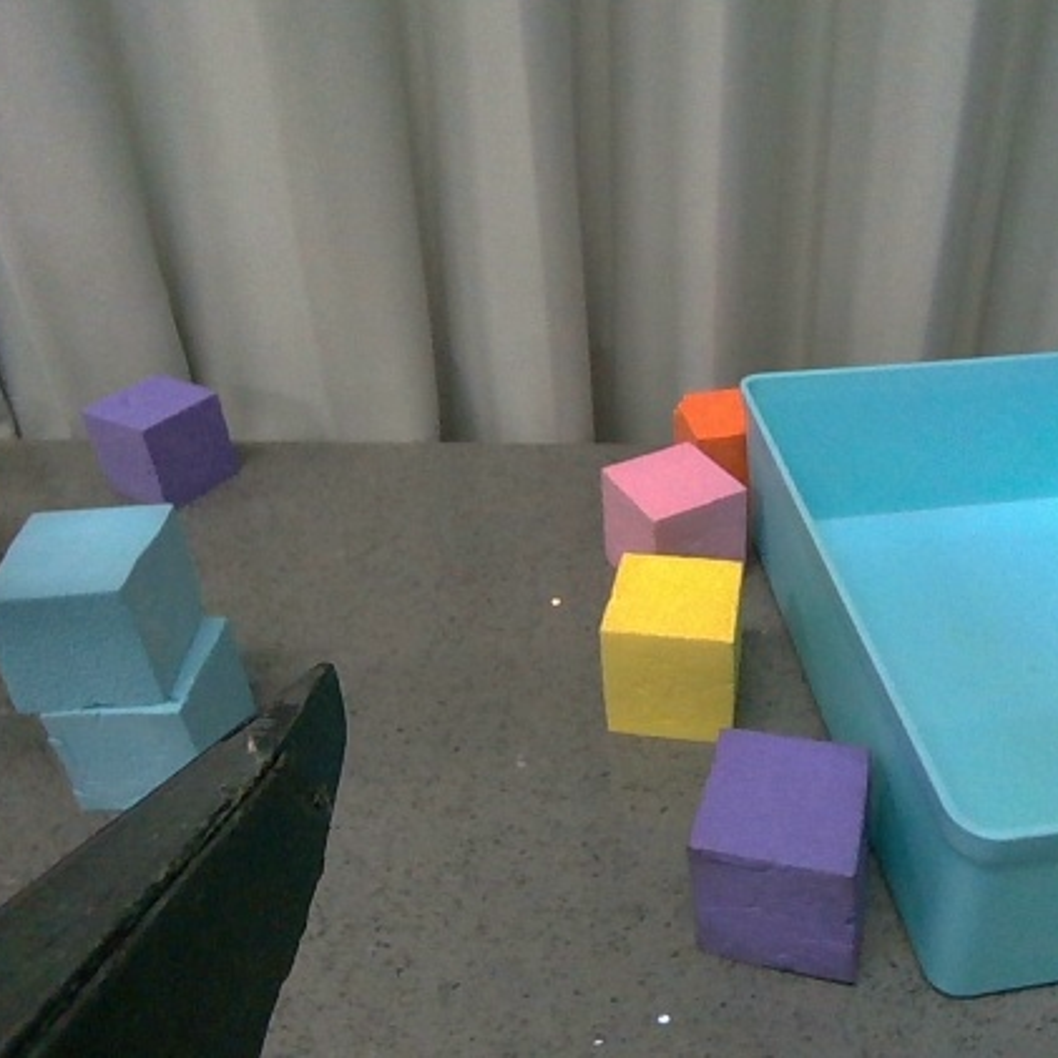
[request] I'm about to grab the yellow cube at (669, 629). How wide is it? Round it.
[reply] Roughly 0.06 m.
